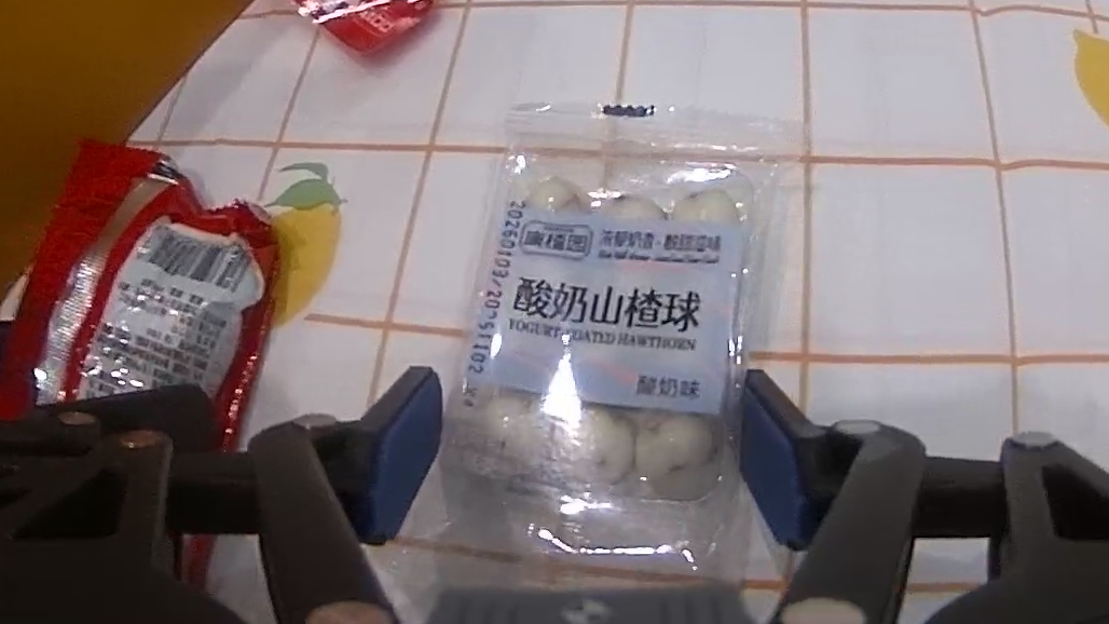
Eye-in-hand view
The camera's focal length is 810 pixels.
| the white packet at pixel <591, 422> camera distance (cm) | 14.6 |
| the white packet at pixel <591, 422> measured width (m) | 0.053 |
